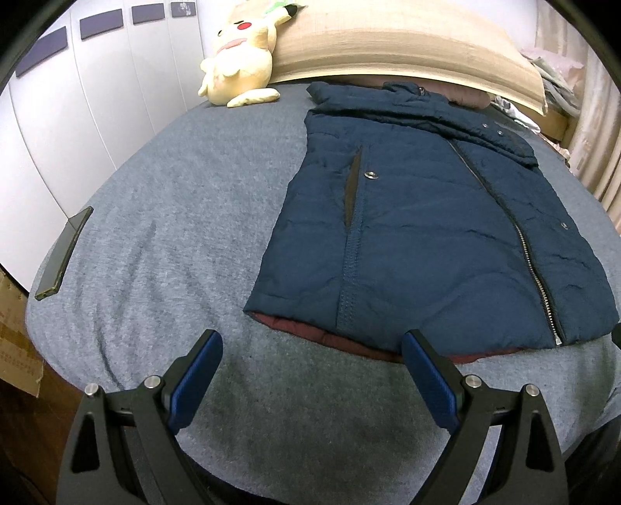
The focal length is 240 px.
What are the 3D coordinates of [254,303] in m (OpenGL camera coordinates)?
(-0.036, -0.023, -0.147)

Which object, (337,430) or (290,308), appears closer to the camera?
(337,430)

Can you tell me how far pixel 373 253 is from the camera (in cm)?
15.1

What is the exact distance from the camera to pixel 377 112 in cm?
30.7

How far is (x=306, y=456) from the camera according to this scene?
0.10 metres

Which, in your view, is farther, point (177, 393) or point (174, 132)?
point (174, 132)

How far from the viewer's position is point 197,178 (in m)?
0.25

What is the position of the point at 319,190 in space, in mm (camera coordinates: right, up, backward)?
(7, 64, -195)

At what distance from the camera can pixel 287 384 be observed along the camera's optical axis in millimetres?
123

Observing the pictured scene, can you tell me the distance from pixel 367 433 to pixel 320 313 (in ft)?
0.25

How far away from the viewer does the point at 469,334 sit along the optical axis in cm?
11.4

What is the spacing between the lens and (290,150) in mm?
272

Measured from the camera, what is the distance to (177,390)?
0.212 feet

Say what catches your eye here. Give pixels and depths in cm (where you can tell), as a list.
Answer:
- yellow plush toy [239, 62]
- grey bed cover [175, 241]: 18.8 cm

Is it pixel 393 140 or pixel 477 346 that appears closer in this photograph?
pixel 477 346

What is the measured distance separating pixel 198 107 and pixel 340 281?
645 millimetres

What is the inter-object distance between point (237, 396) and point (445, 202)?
0.22m

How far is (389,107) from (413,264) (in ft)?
1.01
